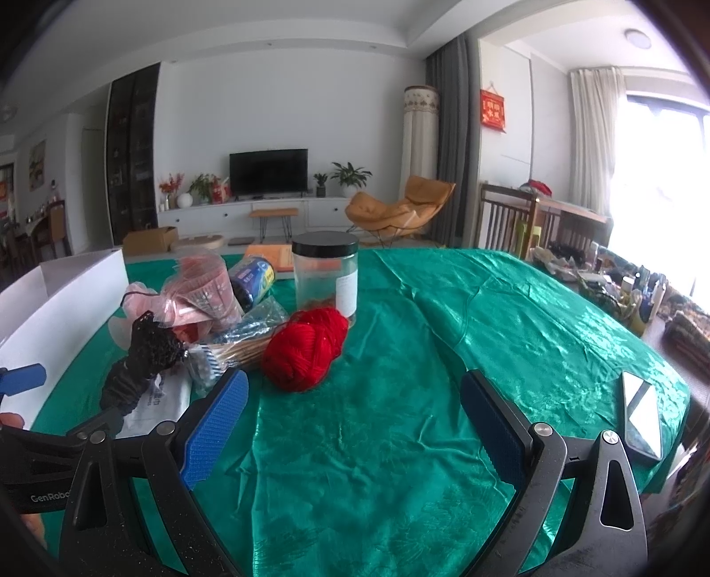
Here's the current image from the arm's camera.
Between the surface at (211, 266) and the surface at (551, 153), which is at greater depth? surface at (551, 153)
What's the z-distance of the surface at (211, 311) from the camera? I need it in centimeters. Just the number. 18
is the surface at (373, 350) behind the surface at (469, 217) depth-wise No.
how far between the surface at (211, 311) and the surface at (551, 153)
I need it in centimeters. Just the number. 342
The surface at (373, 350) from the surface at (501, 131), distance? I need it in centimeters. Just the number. 270
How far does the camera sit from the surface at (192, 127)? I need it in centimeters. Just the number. 227
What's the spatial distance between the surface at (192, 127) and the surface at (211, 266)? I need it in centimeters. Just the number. 326
